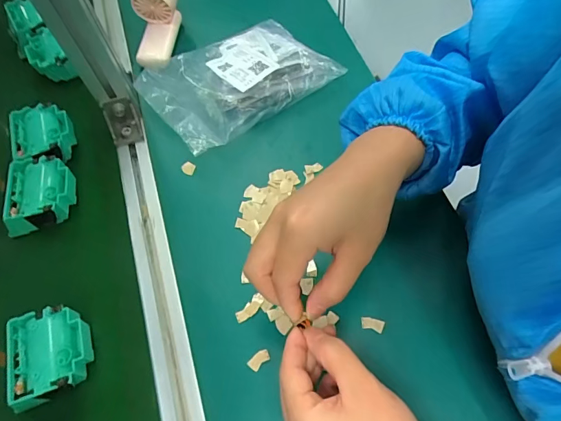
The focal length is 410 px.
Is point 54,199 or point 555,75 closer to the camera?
point 555,75

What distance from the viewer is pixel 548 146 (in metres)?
0.237

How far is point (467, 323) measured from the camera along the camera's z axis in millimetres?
416

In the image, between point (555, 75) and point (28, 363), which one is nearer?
point (555, 75)

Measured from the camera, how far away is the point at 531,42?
0.848 feet

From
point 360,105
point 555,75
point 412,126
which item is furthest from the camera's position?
point 360,105

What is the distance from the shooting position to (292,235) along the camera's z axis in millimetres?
266

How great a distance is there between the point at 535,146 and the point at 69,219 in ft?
1.476

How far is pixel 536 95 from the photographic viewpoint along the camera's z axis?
0.241 m

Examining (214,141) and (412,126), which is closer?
(412,126)

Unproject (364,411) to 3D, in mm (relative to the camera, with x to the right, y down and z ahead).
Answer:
(51, 121, 245)

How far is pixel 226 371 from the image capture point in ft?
1.209

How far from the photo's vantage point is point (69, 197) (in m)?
0.442

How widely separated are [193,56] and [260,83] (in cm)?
9.0

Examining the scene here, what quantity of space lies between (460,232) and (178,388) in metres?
0.322

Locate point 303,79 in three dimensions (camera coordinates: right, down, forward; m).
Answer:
(0.029, -0.162, 0.503)

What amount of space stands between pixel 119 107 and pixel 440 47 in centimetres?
35.8

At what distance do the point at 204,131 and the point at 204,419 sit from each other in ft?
0.957

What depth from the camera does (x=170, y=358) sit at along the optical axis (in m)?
0.377

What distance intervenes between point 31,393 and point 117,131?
289 millimetres

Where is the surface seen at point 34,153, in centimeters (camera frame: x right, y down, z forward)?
(-27.6, -6.3, 45.4)

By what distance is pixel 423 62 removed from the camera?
0.341 meters

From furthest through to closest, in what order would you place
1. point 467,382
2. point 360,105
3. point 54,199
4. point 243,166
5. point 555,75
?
point 243,166
point 54,199
point 467,382
point 360,105
point 555,75
